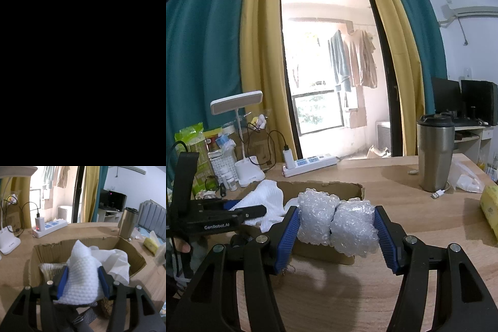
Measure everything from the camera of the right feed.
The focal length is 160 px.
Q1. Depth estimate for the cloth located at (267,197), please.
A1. approximately 24.8 cm

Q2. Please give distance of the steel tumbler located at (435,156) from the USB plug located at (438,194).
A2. approximately 8.5 cm

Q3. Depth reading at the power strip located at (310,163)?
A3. approximately 52.6 cm

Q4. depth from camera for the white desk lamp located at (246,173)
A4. approximately 51.3 cm

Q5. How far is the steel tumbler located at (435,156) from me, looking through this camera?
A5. approximately 27.1 cm

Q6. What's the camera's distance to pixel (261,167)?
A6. approximately 60.1 cm

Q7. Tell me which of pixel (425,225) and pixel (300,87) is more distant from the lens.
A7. pixel (300,87)

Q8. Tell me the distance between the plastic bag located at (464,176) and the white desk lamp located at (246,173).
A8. approximately 65.1 cm

